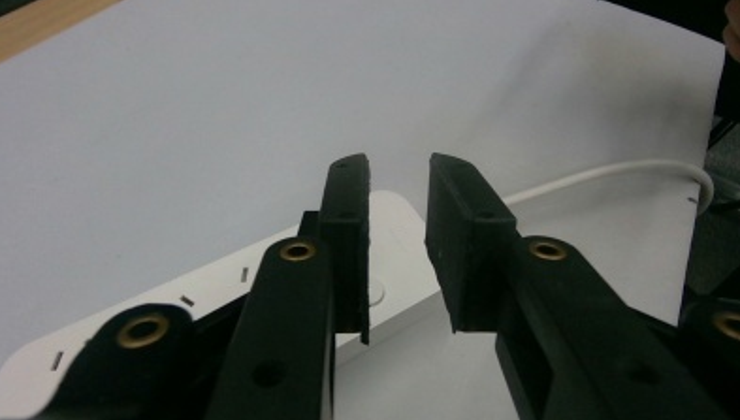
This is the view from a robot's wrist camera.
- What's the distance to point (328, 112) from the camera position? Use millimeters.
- 310 millimeters
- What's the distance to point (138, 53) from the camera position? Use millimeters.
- 341 millimeters
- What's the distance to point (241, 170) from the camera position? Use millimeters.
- 276 millimeters
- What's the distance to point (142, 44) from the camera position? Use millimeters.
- 348 millimeters
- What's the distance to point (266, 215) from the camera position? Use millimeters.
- 257 millimeters
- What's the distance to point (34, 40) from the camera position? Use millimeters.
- 368 millimeters
